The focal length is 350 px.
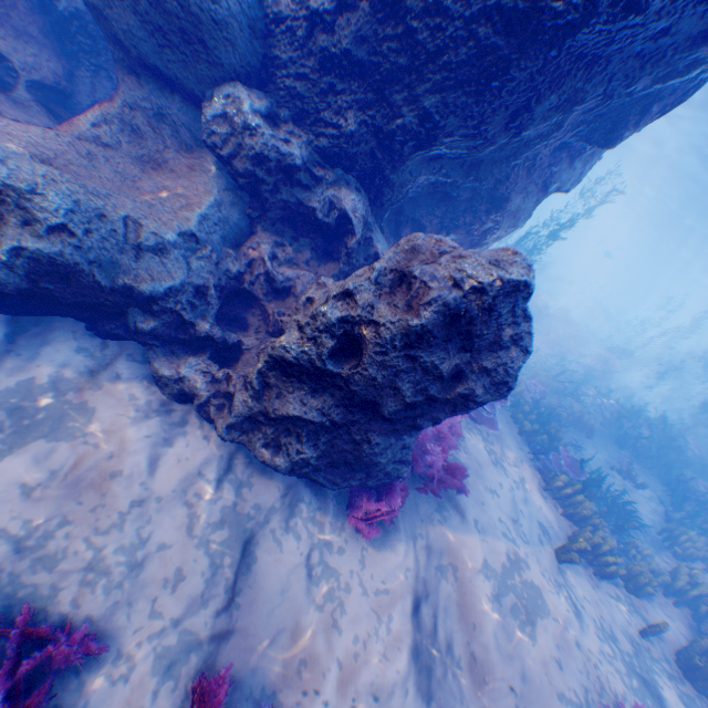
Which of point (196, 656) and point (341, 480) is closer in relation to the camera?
point (196, 656)

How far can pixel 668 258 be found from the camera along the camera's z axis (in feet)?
155

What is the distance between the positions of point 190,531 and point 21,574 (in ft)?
4.71

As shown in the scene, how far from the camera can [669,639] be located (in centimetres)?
752

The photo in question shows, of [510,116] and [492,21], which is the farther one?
[510,116]

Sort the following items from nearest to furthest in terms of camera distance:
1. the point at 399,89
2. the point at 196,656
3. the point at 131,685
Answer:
1. the point at 131,685
2. the point at 196,656
3. the point at 399,89

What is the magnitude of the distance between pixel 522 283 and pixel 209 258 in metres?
3.88

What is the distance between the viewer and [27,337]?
15.3 ft

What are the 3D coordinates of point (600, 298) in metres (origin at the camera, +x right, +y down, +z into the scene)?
(42.72, -9.70, 61.44)

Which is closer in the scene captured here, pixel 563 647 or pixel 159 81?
pixel 159 81

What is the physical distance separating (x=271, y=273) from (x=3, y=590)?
4250mm

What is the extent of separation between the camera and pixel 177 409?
474 cm

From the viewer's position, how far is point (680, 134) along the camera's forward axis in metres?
20.7

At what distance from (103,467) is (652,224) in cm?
5366

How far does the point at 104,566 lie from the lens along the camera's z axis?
355 cm

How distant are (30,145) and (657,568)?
1528cm

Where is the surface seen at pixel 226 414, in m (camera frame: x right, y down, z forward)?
(-1.60, 0.76, 4.45)

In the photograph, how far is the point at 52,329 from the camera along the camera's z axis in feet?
15.8

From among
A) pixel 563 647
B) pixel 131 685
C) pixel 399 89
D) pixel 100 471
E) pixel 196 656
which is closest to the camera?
pixel 131 685

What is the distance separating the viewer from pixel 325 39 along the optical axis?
14.2ft

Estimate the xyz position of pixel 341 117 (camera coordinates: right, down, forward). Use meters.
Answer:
(-0.17, -3.16, 4.74)

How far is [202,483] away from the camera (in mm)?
4398

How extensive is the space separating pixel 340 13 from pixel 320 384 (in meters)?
4.30
